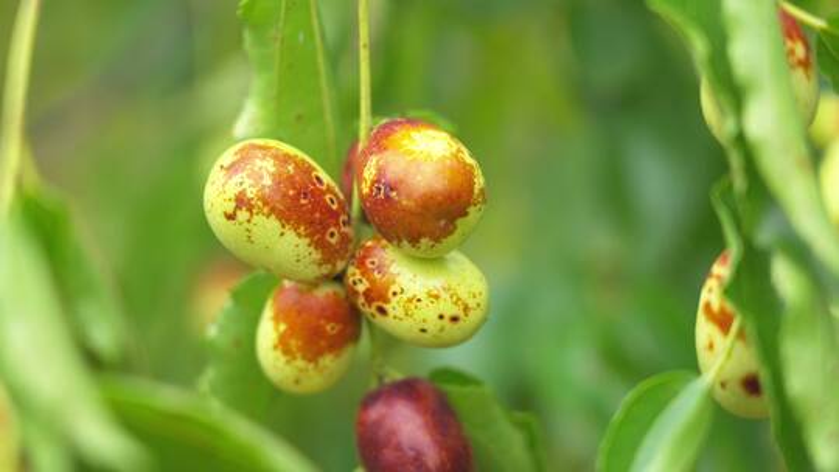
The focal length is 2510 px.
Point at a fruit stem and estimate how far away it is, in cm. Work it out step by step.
Pixel: (726, 353)
Opposite edges: (709, 384), (740, 319)
Apparent size = sqrt((740 - 709)^2 + (384 - 319)^2) = 72 px
Real size: about 1.3 cm
Distance from the camera = focal length * real size / apparent size = 2510 * 1.3 / 72 = 45.3 cm
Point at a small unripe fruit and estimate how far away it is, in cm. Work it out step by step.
Pixel: (713, 345)
Opposite edges: (713, 263), (745, 416)
Apparent size = sqrt((745 - 713)^2 + (416 - 263)^2) = 156 px
Real size: about 2.8 cm
Distance from the camera = focal length * real size / apparent size = 2510 * 2.8 / 156 = 45.1 cm
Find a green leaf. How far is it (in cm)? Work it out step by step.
Pixel: (76, 277)
Opposite edges: (33, 188), (118, 360)
Apparent size = sqrt((118 - 33)^2 + (360 - 188)^2) = 192 px
Real size: about 3.9 cm
Distance from the camera = focal length * real size / apparent size = 2510 * 3.9 / 192 = 51.0 cm
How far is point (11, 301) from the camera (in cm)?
41.9
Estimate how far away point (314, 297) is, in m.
0.49
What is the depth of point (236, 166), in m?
0.47
